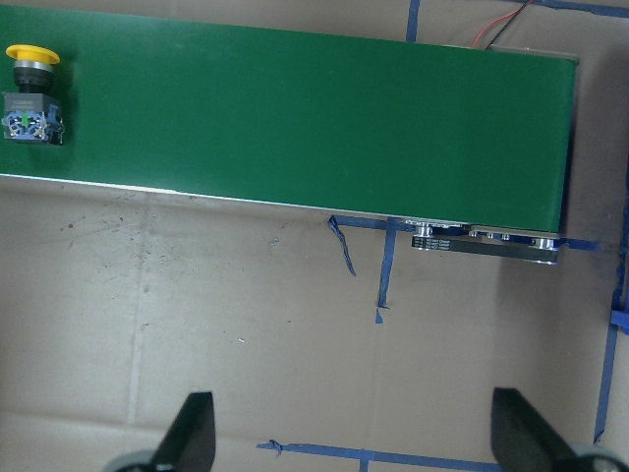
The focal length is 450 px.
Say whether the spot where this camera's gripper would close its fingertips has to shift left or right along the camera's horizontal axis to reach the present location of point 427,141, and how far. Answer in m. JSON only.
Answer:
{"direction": "right", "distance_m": 0.082}

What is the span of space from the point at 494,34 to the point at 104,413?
0.56 meters

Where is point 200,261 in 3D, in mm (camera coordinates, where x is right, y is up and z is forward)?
(-124, -29, 472)

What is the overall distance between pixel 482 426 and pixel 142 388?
35.8 centimetres

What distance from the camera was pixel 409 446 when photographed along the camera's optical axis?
0.47 m

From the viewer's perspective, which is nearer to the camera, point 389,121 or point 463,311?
point 389,121

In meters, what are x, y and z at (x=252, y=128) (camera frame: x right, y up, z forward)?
(-0.060, 0.091, 0.396)

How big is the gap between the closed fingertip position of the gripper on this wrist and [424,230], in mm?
275

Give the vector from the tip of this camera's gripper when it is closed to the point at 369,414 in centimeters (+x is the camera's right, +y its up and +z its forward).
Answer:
(4.0, -12.9, 31.4)

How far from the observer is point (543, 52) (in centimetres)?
45.9

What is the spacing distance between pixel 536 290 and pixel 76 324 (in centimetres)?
48.0

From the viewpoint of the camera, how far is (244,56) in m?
0.40

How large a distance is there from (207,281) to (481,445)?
0.33 metres

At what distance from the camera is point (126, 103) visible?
39.8 centimetres

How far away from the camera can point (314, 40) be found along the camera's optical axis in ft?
1.29

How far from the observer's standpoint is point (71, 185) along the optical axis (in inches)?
18.59

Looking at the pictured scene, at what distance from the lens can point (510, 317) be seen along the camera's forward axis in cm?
46.9

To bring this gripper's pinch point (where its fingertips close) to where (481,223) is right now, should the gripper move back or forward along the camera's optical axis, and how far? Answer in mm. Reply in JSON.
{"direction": "forward", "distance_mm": 233}

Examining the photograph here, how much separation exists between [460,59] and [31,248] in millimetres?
462

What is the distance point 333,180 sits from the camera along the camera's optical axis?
39.5cm

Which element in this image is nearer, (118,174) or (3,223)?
(118,174)

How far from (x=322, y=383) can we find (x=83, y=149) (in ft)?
1.05

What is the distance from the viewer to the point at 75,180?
15.70 inches

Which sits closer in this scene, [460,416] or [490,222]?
[490,222]

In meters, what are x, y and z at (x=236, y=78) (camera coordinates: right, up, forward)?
(-0.073, 0.135, 0.396)
